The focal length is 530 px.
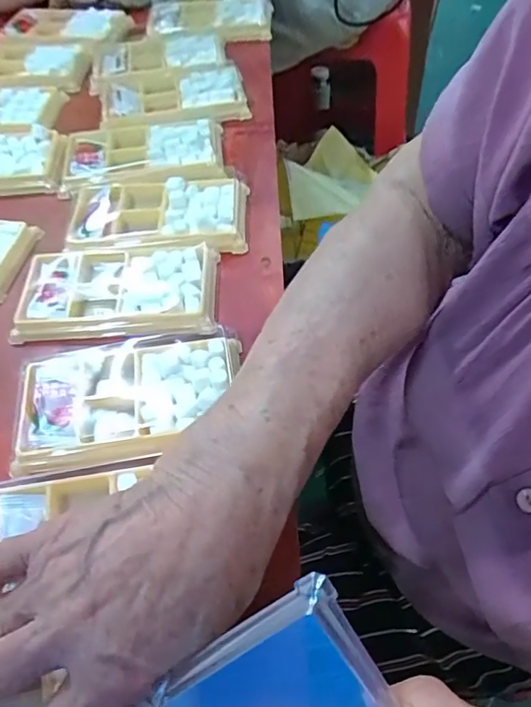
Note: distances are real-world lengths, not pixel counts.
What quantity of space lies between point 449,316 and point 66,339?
0.792 ft

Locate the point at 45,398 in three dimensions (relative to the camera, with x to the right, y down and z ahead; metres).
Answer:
(-0.131, 0.030, 0.311)

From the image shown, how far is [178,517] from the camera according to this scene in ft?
0.610

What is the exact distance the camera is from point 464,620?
1.130 feet

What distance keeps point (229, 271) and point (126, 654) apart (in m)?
0.279

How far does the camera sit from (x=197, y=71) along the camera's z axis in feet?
1.887

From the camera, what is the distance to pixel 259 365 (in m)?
0.237

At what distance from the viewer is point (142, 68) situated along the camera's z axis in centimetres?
58.0

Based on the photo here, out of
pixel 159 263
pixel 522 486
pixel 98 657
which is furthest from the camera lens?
pixel 159 263

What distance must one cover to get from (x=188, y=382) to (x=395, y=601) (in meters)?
0.247

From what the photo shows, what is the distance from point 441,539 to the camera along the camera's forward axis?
33.5 cm

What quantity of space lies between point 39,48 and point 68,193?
0.228 m

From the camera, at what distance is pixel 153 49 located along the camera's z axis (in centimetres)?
60.4

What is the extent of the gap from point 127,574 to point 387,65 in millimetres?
1312

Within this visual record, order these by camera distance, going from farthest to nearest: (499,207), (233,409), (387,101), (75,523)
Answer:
1. (387,101)
2. (499,207)
3. (233,409)
4. (75,523)

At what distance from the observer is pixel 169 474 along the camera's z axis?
0.200 m

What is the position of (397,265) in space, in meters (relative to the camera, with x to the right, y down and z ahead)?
(0.065, -0.039, 0.274)

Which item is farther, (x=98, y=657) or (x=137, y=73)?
(x=137, y=73)

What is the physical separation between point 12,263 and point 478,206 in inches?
12.31

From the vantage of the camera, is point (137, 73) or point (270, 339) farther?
point (137, 73)

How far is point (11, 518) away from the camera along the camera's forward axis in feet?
0.866

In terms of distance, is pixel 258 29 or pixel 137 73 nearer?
pixel 137 73

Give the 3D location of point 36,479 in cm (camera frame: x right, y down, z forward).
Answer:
(-12.6, 7.1, 28.0)
